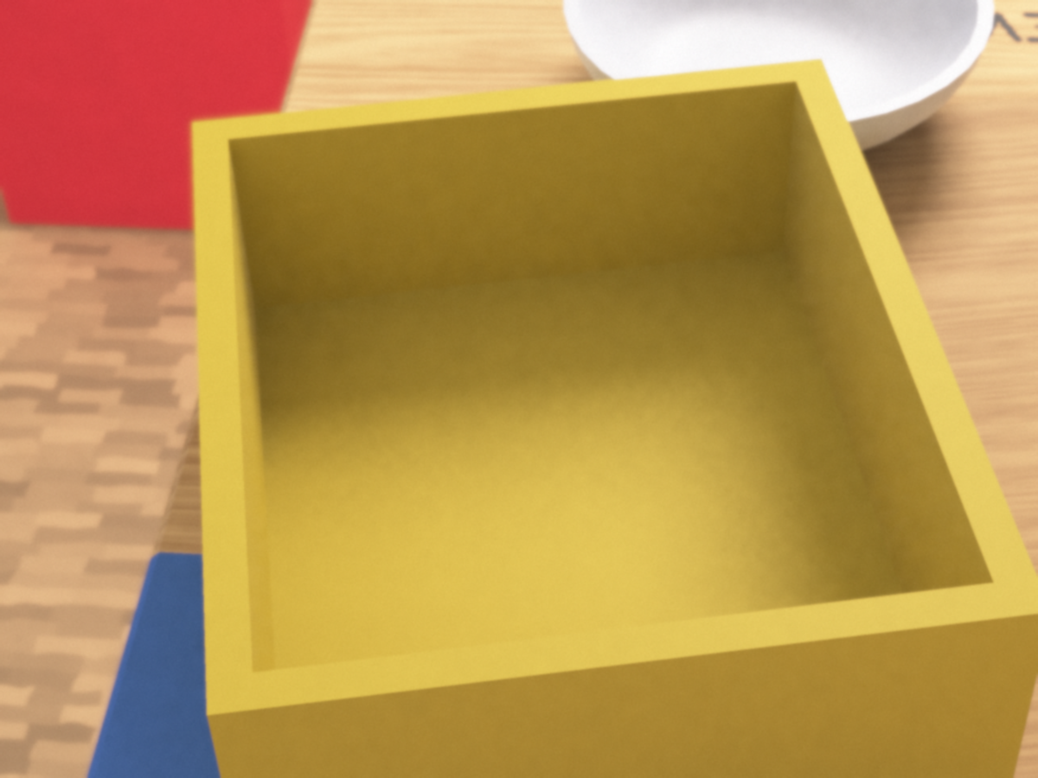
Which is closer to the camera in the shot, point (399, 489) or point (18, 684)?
point (399, 489)

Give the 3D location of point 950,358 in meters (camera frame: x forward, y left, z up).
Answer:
(0.411, -0.086, 0.006)

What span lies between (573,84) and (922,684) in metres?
0.148

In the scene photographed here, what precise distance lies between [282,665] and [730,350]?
11.4cm

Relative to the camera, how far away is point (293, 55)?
1649mm

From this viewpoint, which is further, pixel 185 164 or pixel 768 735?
pixel 185 164

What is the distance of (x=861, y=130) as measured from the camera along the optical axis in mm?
430

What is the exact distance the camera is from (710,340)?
0.412 m

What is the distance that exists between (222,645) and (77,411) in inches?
52.82

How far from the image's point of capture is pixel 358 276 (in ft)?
1.382

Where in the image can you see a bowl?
(765,31)

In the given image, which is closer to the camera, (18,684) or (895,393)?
(895,393)

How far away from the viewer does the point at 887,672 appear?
308 millimetres

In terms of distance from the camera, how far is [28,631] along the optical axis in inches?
57.06

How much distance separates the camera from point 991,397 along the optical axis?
1.321 ft

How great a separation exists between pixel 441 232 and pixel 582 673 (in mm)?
141

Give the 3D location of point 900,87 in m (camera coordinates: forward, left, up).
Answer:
(0.468, -0.087, 0.069)

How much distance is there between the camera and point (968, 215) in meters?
0.443
